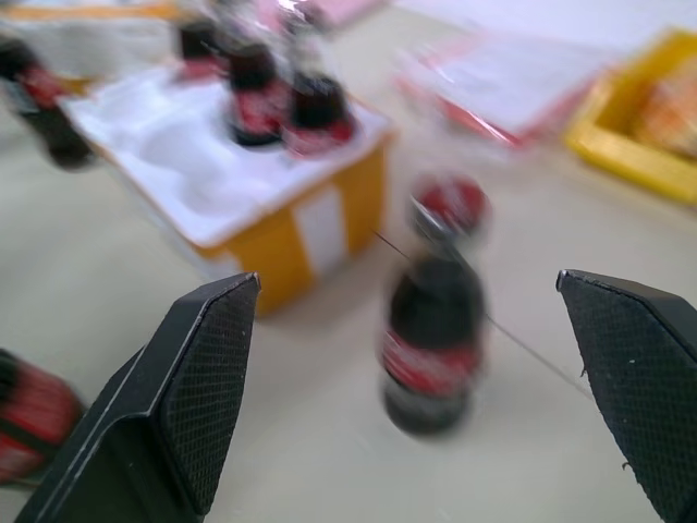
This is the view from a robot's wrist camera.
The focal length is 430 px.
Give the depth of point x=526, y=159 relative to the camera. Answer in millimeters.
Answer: 435 mm
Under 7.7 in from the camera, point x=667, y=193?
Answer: No
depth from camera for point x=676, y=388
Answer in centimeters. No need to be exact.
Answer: 6 cm
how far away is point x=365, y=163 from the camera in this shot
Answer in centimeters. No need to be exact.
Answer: 31 cm
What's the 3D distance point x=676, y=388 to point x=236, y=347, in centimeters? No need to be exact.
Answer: 7 cm
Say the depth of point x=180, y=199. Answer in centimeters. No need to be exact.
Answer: 30 cm
